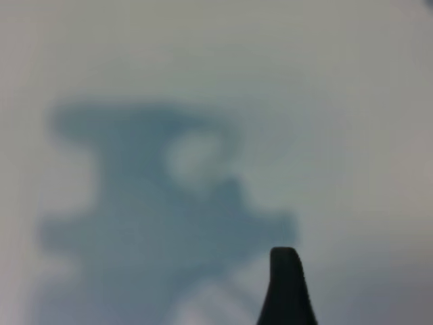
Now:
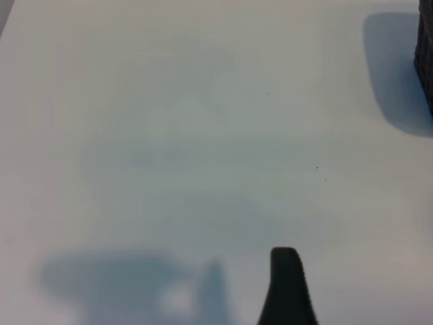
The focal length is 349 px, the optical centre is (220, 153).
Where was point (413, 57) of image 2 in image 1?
out of view
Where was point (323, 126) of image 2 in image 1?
[354, 44]
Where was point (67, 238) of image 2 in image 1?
[51, 185]
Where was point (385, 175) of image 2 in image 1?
[423, 109]
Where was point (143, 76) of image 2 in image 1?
out of view
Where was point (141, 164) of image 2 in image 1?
[128, 96]
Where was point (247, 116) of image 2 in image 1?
[258, 30]
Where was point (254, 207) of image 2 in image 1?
[262, 149]
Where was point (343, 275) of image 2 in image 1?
[359, 227]
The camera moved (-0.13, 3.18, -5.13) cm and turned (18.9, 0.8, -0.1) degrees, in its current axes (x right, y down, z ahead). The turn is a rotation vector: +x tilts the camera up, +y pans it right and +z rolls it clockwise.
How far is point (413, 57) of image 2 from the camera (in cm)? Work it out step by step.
Match in image 1: out of view, so can't triangulate
Depth: about 35.9 cm
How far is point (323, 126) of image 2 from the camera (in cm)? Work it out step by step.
Match in image 1: (354, 44)
Lens distortion: small
Without the rotation = (354, 44) rotated by (-18.9, -0.8, 0.1) degrees = (343, 163)
Shift in y = 163 - 126 = 37 px
Pixels from centre = 163 - 153 = 10 px
Depth = (focal length * move down - pixels from centre * move ahead) / shift = (349 * 3.18 - 10 * (-5.13)) / 37 = (1109.82 - (-51.3)) / 37 = 1161.12 / 37 = 31.4 cm
